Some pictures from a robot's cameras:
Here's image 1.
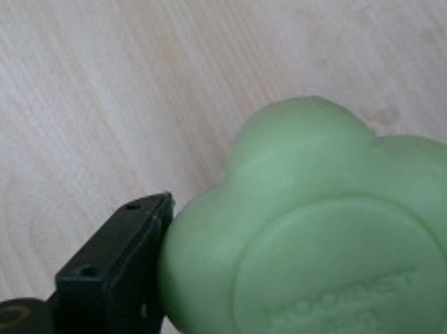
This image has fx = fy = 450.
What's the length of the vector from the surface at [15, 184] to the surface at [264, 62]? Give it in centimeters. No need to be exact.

9 cm.

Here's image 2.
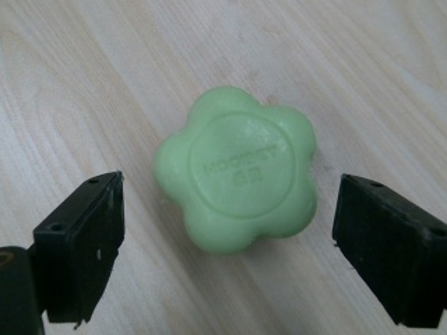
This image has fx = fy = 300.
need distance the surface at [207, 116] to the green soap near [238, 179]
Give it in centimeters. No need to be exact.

3 cm.

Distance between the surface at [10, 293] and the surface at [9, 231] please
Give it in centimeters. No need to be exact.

10 cm.

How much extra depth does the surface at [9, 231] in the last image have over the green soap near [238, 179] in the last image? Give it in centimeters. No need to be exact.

2 cm.

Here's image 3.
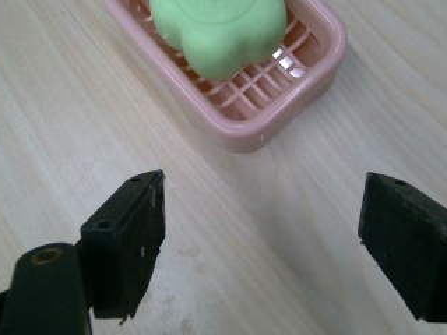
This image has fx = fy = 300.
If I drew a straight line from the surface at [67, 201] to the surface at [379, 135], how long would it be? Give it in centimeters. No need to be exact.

19 cm.

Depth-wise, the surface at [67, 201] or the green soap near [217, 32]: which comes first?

The green soap near [217, 32].

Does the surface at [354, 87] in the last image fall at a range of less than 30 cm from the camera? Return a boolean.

True

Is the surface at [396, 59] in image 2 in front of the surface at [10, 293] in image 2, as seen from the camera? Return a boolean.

False

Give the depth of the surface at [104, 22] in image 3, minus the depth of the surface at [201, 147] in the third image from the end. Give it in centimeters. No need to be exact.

5 cm.

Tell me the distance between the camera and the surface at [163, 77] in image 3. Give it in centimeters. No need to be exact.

16 cm.

